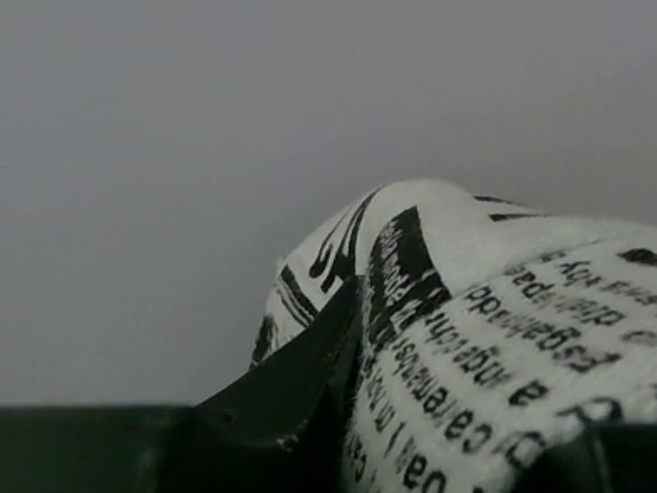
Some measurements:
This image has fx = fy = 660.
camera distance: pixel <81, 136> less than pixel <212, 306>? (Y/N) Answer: Y.
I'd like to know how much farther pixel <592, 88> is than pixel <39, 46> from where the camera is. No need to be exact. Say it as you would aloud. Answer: Fifty-five millimetres.
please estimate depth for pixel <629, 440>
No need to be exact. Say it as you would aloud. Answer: Thirty-two millimetres.
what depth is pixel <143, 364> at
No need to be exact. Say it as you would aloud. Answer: Two hundred ninety-seven millimetres.
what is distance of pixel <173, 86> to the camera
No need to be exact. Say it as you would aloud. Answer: Two hundred fifty-two millimetres.
